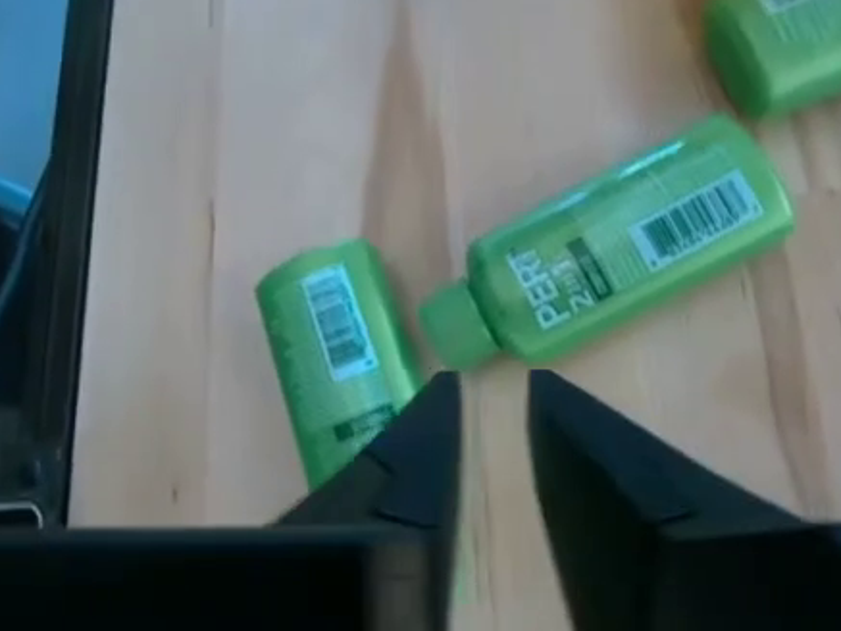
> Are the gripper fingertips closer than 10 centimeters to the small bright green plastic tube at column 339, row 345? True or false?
True.
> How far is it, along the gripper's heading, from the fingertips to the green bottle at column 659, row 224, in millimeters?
54 millimeters.
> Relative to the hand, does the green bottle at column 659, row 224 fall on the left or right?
Right.
